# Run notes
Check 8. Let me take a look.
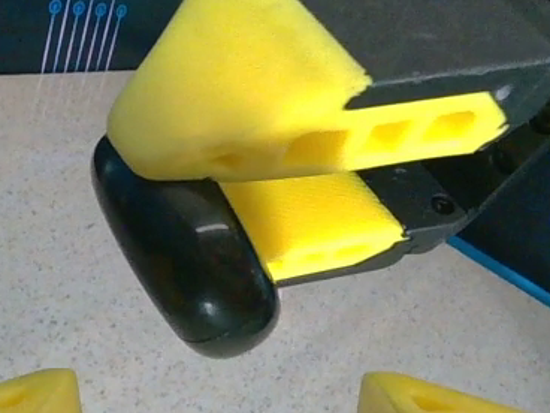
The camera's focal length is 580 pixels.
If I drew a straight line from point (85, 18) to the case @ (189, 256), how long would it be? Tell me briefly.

About 71.6 centimetres.

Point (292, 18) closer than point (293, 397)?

Yes

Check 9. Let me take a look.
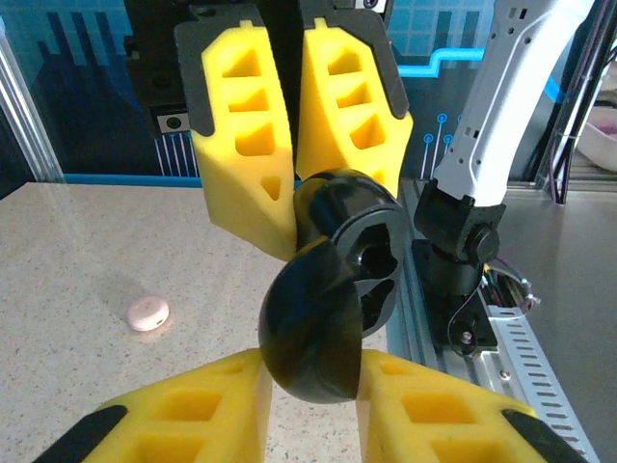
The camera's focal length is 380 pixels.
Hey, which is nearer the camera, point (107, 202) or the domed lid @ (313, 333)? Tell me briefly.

Closer: the domed lid @ (313, 333)

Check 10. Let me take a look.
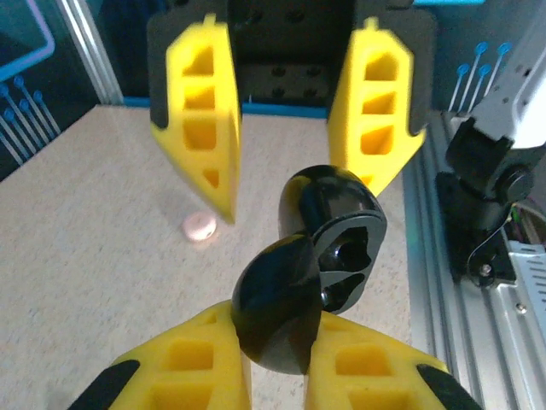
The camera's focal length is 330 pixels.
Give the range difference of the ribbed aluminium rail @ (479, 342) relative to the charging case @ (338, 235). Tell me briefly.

Roughly 26.5 centimetres.

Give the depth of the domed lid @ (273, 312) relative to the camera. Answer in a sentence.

It's 6.4 centimetres away.

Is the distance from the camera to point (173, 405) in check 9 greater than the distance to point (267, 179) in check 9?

No

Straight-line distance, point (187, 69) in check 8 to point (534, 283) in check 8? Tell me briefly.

~74.2 centimetres

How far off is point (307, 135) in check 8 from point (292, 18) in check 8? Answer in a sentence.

I'd say 1.8 centimetres.

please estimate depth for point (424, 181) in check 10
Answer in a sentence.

I'd say 53.2 centimetres.

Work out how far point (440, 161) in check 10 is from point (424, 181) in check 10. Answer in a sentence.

I'd say 6.0 centimetres.

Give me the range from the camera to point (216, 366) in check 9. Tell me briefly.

Approximately 7.5 centimetres.

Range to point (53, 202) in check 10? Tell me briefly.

Close to 55.1 centimetres.

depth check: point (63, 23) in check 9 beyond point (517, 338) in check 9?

Yes

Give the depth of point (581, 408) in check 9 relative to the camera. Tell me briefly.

Roughly 36.1 centimetres from the viewpoint.

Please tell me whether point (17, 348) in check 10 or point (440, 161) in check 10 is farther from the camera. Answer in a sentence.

Point (440, 161) in check 10 is further away.

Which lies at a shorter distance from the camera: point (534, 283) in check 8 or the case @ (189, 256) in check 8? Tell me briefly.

Going with the case @ (189, 256) in check 8.

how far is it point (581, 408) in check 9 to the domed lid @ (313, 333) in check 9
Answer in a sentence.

My estimate is 42.3 centimetres.

